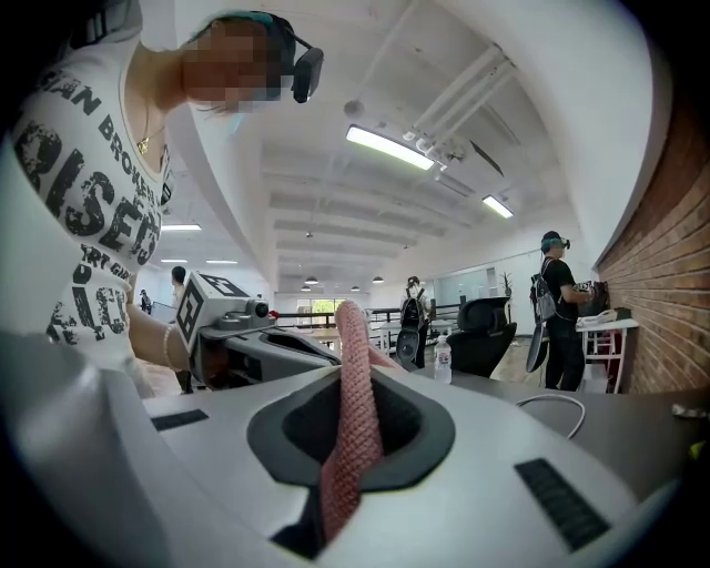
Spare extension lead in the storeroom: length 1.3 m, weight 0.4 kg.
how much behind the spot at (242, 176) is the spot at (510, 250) 1.91 m
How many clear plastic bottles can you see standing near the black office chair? One
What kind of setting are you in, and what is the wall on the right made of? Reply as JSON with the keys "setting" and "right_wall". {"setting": "indoor office or workshop", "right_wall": "brick"}
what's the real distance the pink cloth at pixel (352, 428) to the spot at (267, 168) 3.21 m
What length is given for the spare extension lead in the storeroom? 1.3 m
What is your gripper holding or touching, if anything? A pink, textured piece of fabric
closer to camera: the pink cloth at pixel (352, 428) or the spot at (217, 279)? The pink cloth at pixel (352, 428)
